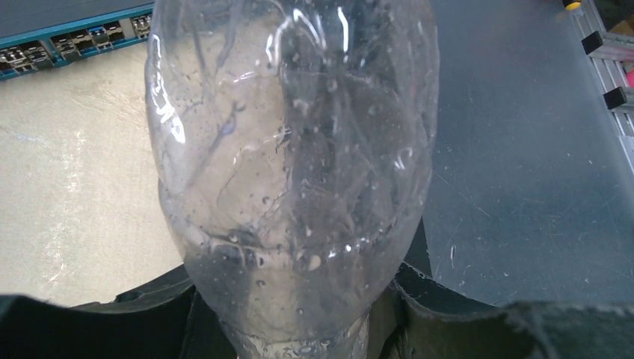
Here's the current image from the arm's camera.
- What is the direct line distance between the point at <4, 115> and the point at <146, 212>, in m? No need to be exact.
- Around 0.15 m.
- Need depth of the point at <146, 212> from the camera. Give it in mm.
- Around 290 mm.
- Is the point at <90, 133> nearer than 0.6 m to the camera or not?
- Yes.
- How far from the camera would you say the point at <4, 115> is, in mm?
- Around 281 mm.
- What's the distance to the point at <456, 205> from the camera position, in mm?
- Around 386 mm.
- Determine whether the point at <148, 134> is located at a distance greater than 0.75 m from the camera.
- No.
